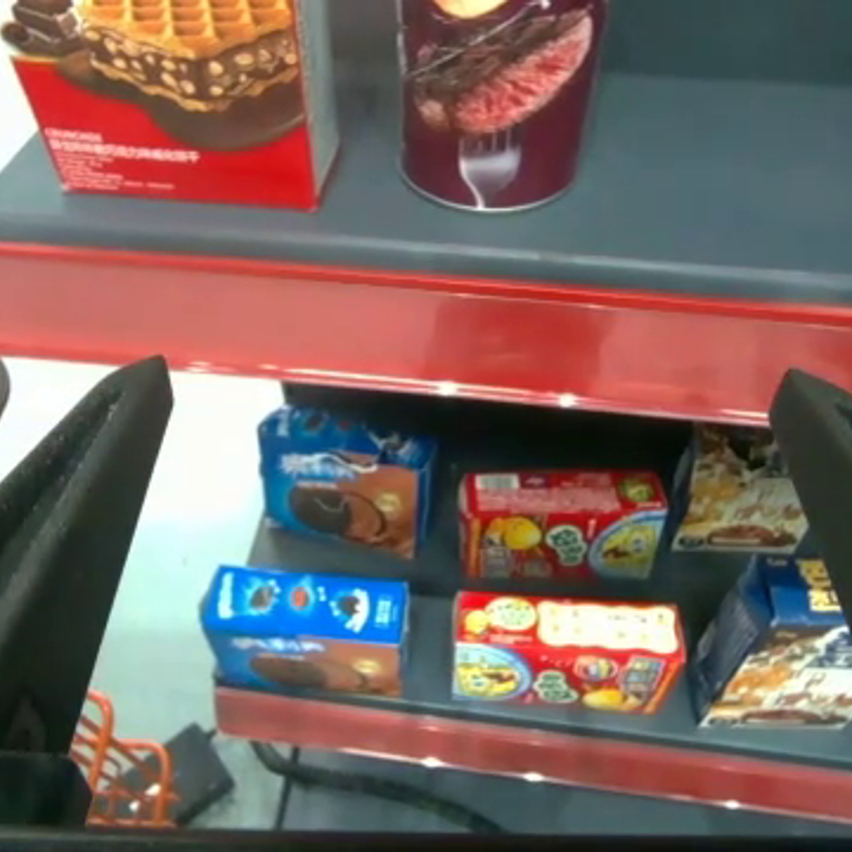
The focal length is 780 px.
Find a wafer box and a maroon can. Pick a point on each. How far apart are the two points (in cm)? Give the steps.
Wafer box: pixel (176, 86), depth ≈ 24.4 cm
Maroon can: pixel (495, 55), depth ≈ 23.2 cm
Gap in the image plane ≈ 10.0 cm
Depth gap = 24.4 - 23.2 = 1.2 cm
Distance = √(gap in the image plane² + depth gap²) = √(10.0² + 1.2²) = 10.1 cm
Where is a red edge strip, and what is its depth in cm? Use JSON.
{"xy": [718, 779], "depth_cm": 55.2}
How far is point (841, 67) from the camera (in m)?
0.335
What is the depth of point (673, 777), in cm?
55.6
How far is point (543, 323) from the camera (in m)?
0.252
